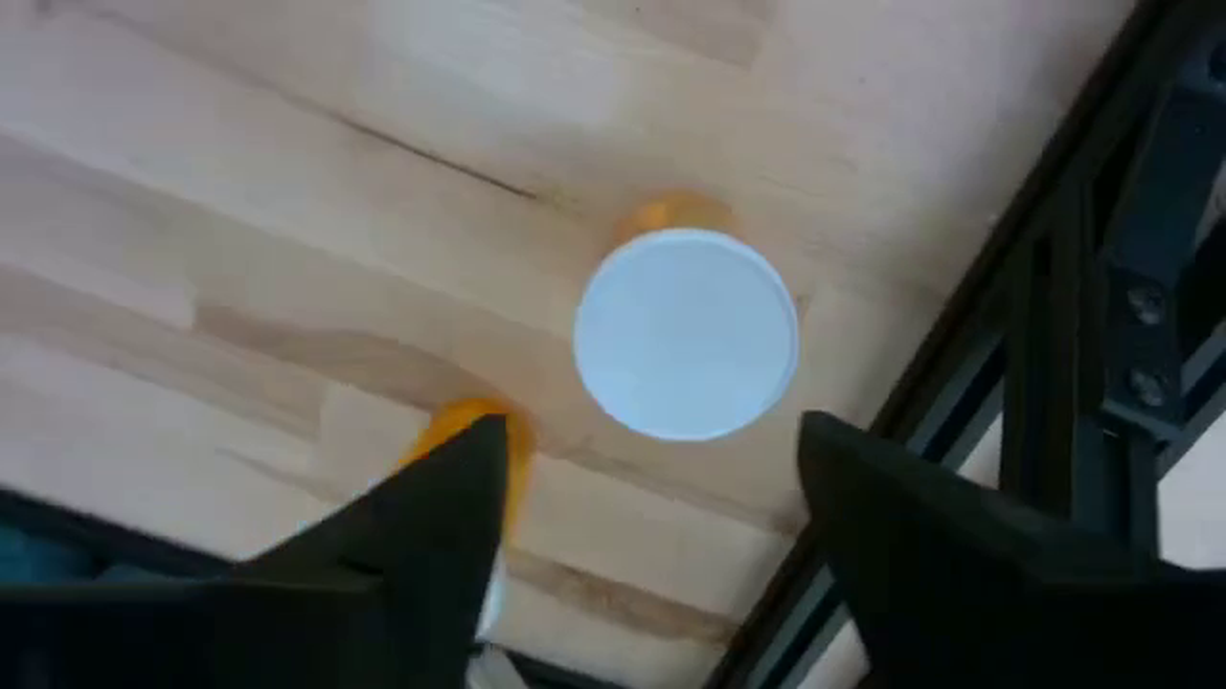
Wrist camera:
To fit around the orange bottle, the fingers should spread 45 mm.
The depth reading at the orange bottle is 127 mm.
